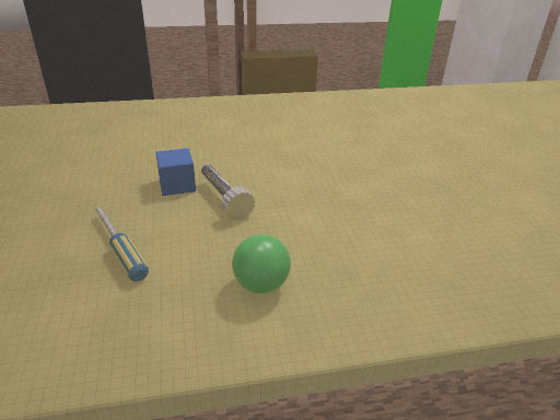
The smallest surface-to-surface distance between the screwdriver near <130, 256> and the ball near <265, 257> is 0.086 m.
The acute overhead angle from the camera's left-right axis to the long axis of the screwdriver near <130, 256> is 56 deg.
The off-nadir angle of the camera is 55 deg.
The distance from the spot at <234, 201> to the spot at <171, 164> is 0.101 m.
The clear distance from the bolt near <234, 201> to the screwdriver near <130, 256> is 0.107 m.
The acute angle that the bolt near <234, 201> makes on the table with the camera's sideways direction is 59 deg.
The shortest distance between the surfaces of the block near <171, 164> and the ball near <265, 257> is 0.161 m.
